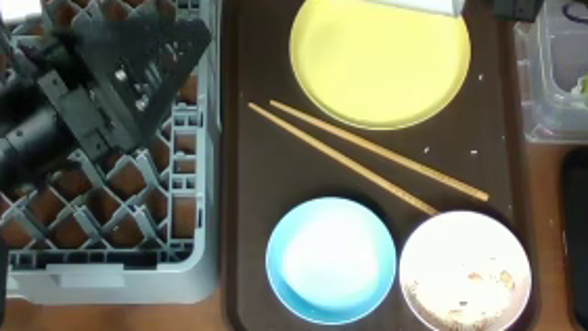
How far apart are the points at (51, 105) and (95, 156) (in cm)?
3.9
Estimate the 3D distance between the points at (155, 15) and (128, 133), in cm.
13.3
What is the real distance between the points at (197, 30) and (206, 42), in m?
0.009
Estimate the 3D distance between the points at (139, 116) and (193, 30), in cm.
6.0
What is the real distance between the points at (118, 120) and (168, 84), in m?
0.038
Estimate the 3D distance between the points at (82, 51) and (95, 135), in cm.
5.4
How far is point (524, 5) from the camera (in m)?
0.605
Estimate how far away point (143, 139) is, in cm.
54.5
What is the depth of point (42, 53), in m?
0.582
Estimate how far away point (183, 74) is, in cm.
55.9
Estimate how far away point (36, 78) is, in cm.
53.6
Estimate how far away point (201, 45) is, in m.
0.563
